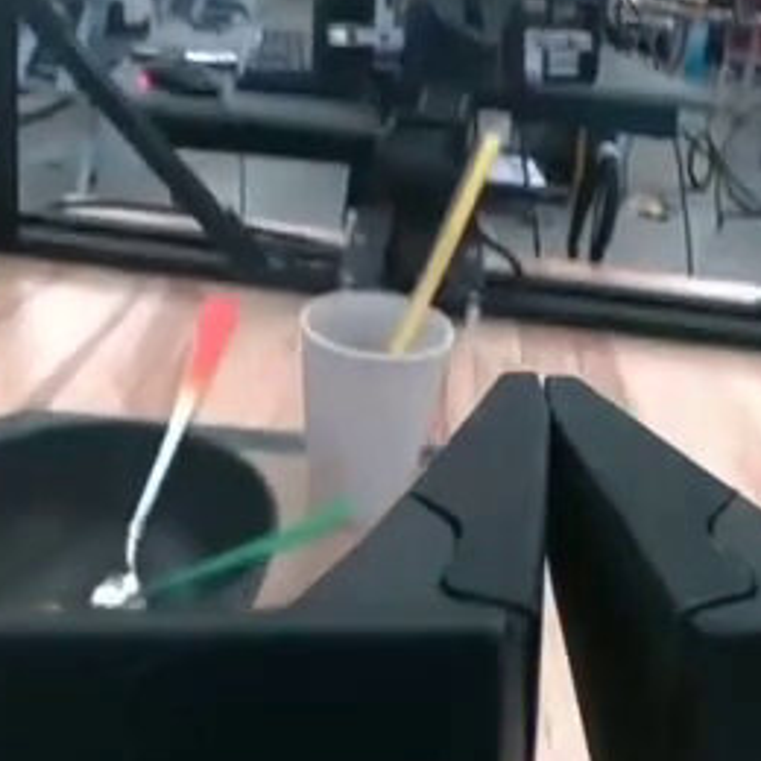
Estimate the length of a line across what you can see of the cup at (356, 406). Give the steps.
True span ≈ 6.8 cm
Endpoints: (305, 406), (437, 406)
Apparent span = 437 − 305 = 132 px
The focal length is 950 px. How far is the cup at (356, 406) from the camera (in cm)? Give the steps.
Distance = focal length × true span ÷ apparent span = 950 × 6.8 ÷ 132 = 48.9 cm
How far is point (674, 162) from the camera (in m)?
4.16
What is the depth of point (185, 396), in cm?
45.1
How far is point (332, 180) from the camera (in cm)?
114.2
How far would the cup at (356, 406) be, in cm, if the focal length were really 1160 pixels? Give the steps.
Distance = focal length × true span ÷ apparent span = 1160 × 6.8 ÷ 132 = 59.8 cm
